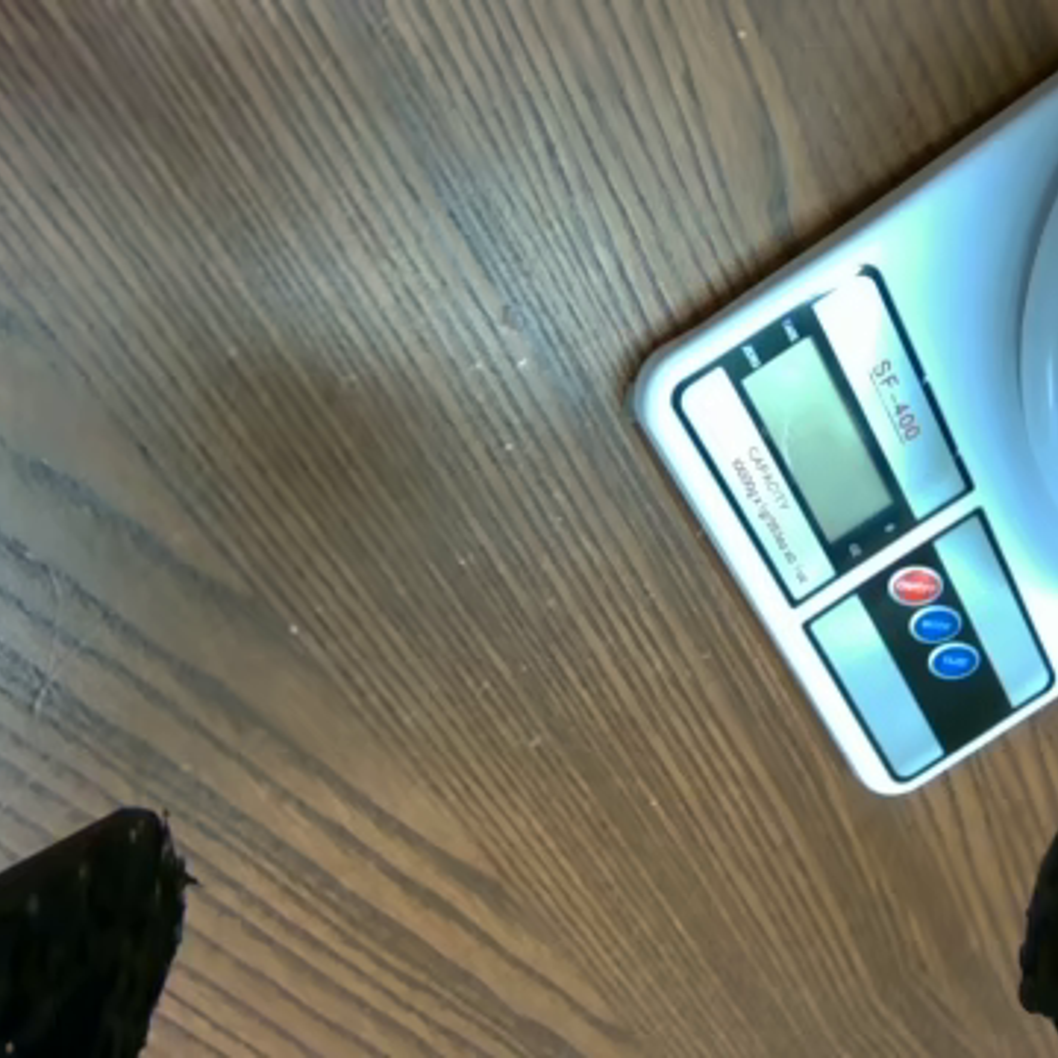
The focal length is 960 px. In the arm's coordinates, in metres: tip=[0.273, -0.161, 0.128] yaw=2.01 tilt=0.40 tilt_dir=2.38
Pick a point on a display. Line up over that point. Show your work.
Display: at (797, 398)
Where the gripper would land: (392, 502)
Error right in the picture: about 0.091 m
Error up in the picture: about 0.022 m
Picture right, in the arm's axes = (cos(yaw), sin(yaw)) = (cos(2.01), sin(2.01)) = (-0.425, 0.905)
Picture up, in the arm's axes = (-sin(yaw), cos(yaw)) = (-0.905, -0.425)
Move = error right * picture right + error up * picture up = 0.091 * (-0.425, 0.905) + 0.022 * (-0.905, -0.425) = (-0.059, 0.073) m
Target = tip + move = (0.273, -0.161) + (-0.059, 0.073) = (0.214, -0.088) m
Length of the move = sqrt((-0.059)^2 + 0.073^2) = 0.094 m
Lined up before moving (within 0.02 m)? 0.094 >= 0.02, so no
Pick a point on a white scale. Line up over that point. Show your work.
White scale: at (862, 409)
Where the gripper would land: (392, 502)
Error right in the picture: about 0.108 m
Error up in the picture: about 0.020 m
Picture right, in the arm's axes = (cos(yaw), sin(yaw)) = (cos(2.01), sin(2.01)) = (-0.425, 0.905)
Picture up, in the arm's axes = (-sin(yaw), cos(yaw)) = (-0.905, -0.425)
Move = error right * picture right + error up * picture up = 0.108 * (-0.425, 0.905) + 0.020 * (-0.905, -0.425) = (-0.064, 0.089) m
Target = tip + move = (0.273, -0.161) + (-0.064, 0.089) = (0.209, -0.072) m
Length of the move = sqrt((-0.064)^2 + 0.089^2) = 0.110 m
Lined up before moving (within 0.02 m)? 0.110 >= 0.02, so no
